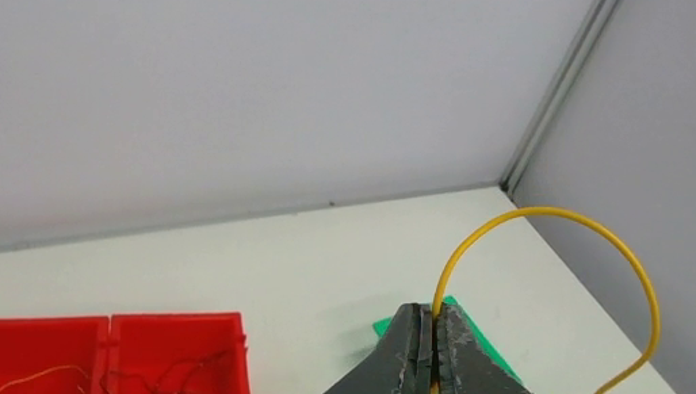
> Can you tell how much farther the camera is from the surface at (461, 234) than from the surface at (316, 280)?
14.4 centimeters.
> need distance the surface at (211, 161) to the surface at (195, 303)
18.0 centimeters.
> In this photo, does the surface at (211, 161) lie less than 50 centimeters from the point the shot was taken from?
No.
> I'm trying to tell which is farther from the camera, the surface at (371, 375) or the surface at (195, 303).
The surface at (195, 303).
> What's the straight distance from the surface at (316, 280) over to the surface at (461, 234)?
27.0 centimeters.
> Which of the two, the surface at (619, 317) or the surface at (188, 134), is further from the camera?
The surface at (619, 317).
